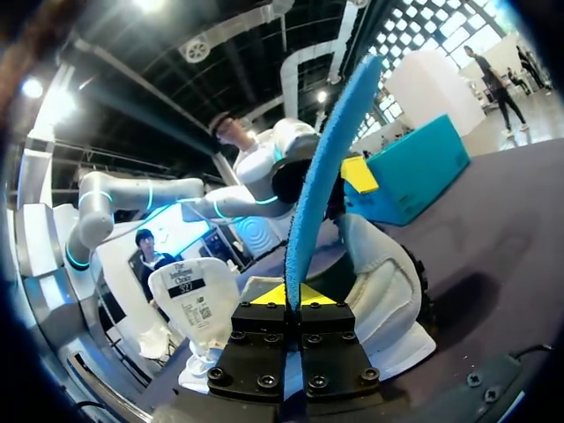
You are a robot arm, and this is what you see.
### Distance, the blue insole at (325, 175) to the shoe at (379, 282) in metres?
0.077m

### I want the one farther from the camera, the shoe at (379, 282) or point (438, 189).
point (438, 189)

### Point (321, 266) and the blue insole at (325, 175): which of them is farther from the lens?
point (321, 266)

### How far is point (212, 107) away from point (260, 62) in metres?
2.054m

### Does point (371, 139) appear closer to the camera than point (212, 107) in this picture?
no

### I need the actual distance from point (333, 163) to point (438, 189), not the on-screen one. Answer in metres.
0.362m

